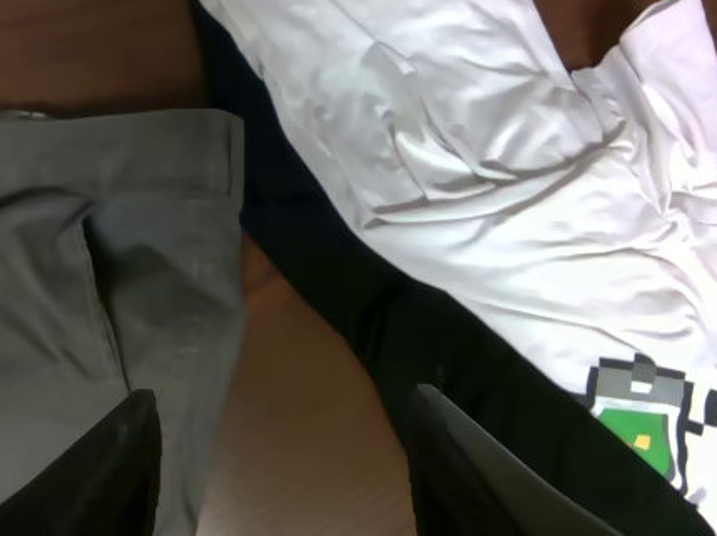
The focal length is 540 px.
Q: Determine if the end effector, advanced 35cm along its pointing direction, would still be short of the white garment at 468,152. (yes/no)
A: No
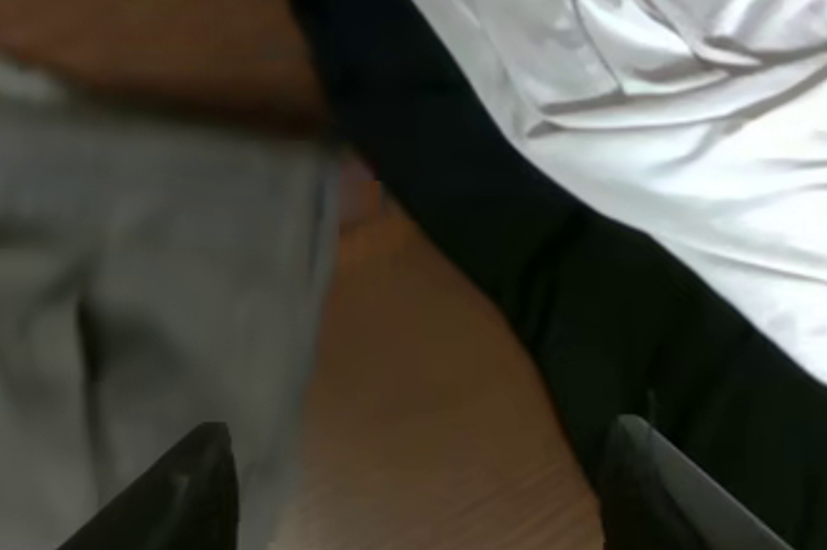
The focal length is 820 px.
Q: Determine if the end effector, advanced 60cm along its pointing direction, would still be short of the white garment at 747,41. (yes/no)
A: No
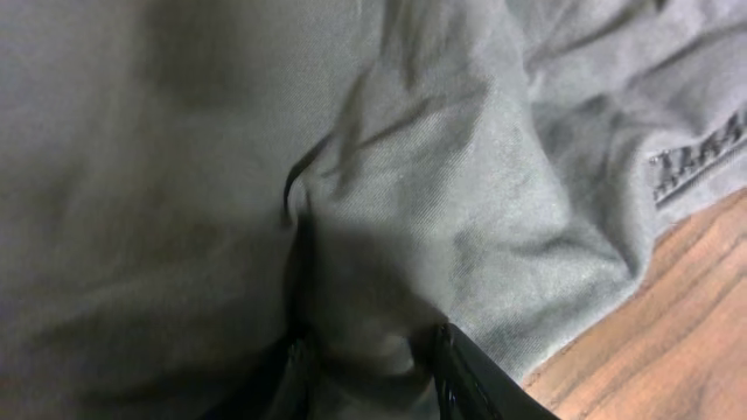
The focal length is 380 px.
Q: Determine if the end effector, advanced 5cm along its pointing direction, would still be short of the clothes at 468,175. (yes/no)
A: No
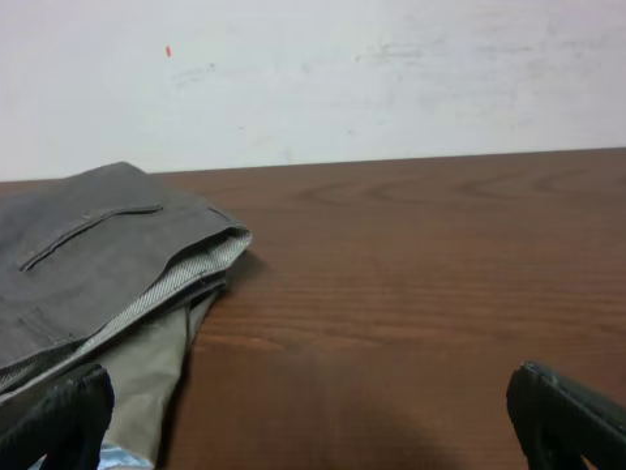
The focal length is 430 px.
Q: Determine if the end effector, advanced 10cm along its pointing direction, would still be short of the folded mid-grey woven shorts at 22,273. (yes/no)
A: Yes
